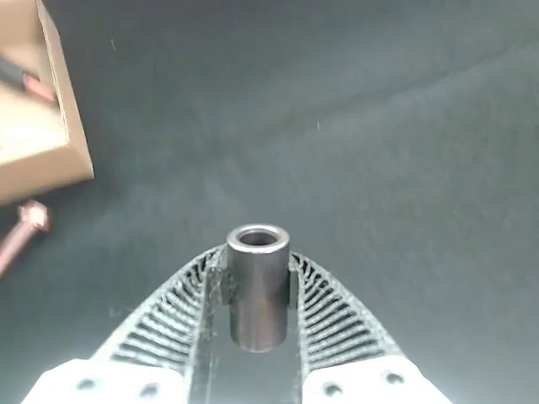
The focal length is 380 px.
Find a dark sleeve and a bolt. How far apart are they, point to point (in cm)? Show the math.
Dark sleeve: at (258, 287), depth ≈ 11.4 cm
Bolt: at (21, 231), depth ≈ 25.2 cm
Difference in the image plane ≈ 15.8 cm
Depth difference = 25.2 - 11.4 = 13.8 cm
Total distance = √(difference in the image plane² + depth difference²) = √(15.8² + 13.8²) = 21.0 cm
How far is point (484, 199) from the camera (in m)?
0.276
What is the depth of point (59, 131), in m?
0.295
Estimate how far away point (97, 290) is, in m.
0.246
